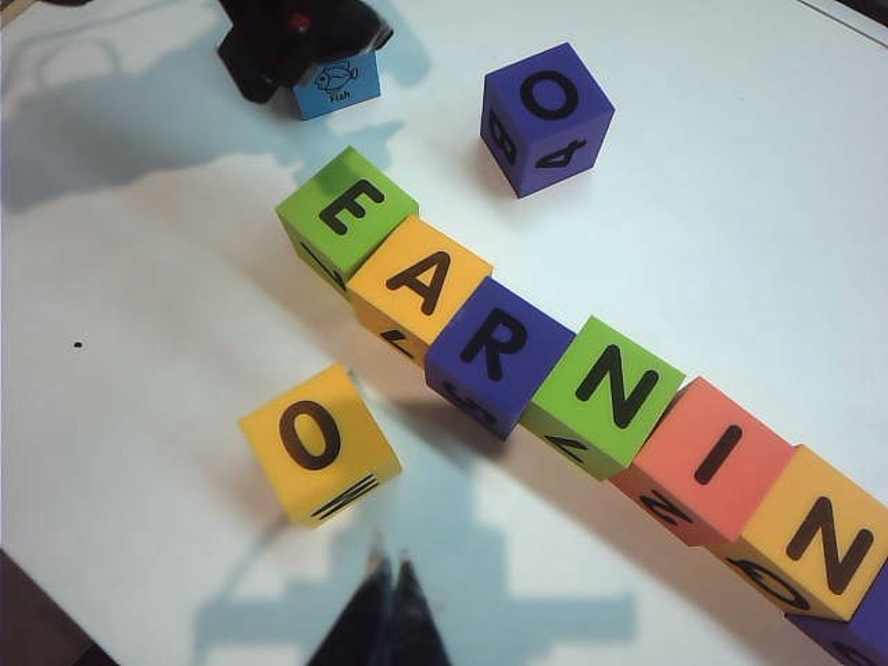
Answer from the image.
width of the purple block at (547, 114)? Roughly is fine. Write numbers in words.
Seventy millimetres.

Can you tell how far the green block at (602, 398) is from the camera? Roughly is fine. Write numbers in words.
Two hundred forty-six millimetres.

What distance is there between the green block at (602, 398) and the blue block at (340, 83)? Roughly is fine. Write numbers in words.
Two hundred thirty-nine millimetres.

